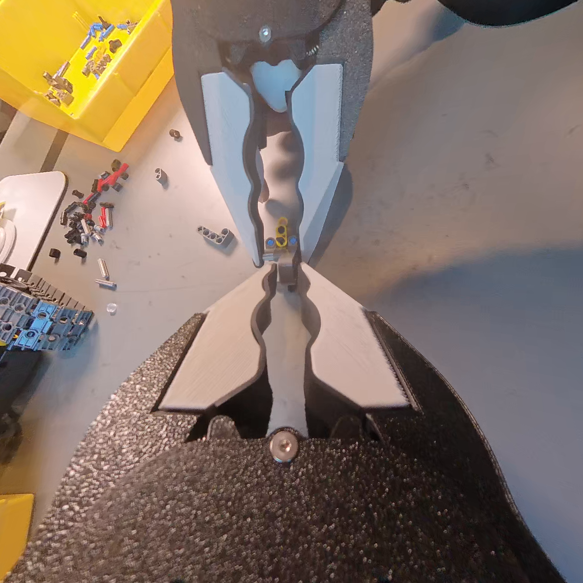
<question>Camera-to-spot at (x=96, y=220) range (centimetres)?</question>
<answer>26.6 cm</answer>
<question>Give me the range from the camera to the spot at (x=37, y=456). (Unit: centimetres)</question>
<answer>20.2 cm</answer>
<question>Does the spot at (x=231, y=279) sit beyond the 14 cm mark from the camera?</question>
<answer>yes</answer>
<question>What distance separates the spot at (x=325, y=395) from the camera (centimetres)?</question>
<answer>7.0 cm</answer>
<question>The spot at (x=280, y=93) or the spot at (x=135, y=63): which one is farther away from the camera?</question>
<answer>the spot at (x=135, y=63)</answer>
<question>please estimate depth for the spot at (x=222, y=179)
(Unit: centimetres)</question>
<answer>13.9 cm</answer>
